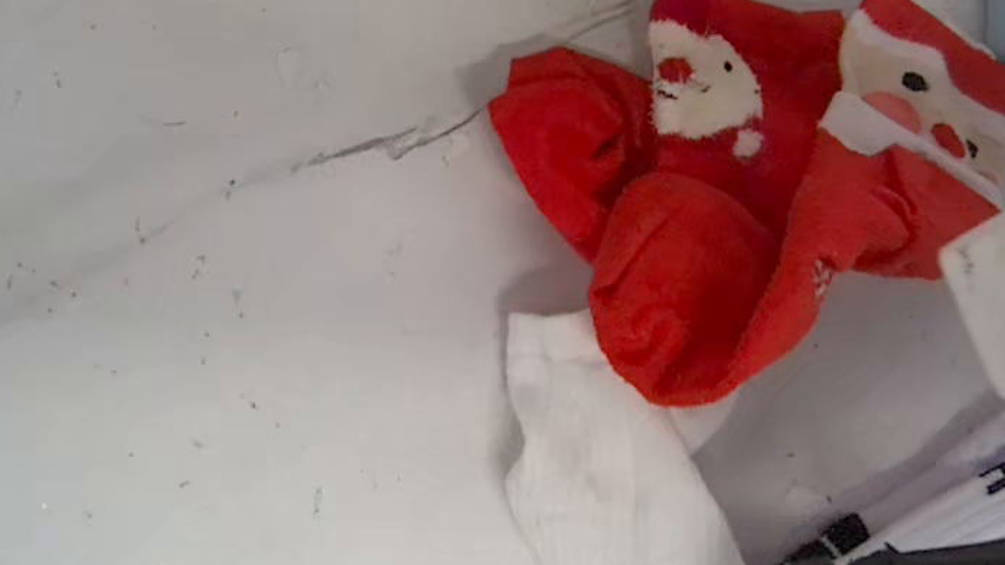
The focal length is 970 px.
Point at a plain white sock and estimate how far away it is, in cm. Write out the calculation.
Position in the image: (622, 505)
Edges: (507, 499), (700, 473)
Size in the image = sqrt((700 - 507)**2 + (499 - 473)**2) = 195 px
Actual size ~ 5.5 cm
Depth = focal length * actual size / size in the image = 970 * 5.5 / 195 = 27.4 cm
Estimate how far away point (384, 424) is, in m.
0.274
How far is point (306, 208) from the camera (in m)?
0.283
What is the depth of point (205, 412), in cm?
26.4
